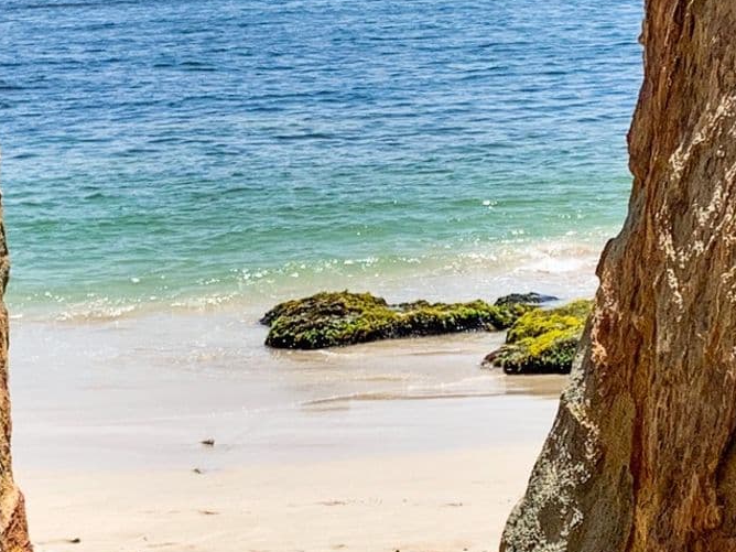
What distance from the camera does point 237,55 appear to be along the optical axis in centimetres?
4384

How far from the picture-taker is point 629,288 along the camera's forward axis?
4126 millimetres

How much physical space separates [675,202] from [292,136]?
2389 centimetres

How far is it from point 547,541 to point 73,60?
138 ft

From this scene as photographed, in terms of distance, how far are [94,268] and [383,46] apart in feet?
93.0

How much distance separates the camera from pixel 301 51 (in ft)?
147

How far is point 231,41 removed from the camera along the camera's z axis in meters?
49.1

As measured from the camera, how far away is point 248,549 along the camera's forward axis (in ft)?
27.7

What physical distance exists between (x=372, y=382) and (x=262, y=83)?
81.2 ft

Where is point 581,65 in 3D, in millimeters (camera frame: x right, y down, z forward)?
(5465, -5400, 37186)

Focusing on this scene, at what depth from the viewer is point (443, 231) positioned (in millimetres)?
19010

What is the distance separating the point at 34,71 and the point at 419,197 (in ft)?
78.0

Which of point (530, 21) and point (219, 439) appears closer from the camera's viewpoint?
point (219, 439)

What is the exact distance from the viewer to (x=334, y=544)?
8445mm

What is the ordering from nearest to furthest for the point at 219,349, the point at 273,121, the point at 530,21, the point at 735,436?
the point at 735,436 → the point at 219,349 → the point at 273,121 → the point at 530,21

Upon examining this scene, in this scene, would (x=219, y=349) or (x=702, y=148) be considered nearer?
(x=702, y=148)

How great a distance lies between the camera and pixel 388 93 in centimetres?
3326

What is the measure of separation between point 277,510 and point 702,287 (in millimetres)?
5953

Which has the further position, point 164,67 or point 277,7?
point 277,7

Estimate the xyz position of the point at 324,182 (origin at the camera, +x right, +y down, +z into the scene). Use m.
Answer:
(-0.67, -1.44, 22.27)

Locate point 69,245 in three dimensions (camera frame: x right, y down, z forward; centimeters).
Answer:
(-393, -41, 1897)

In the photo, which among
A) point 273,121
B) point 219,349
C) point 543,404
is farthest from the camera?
point 273,121

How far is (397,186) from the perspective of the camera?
21723 mm
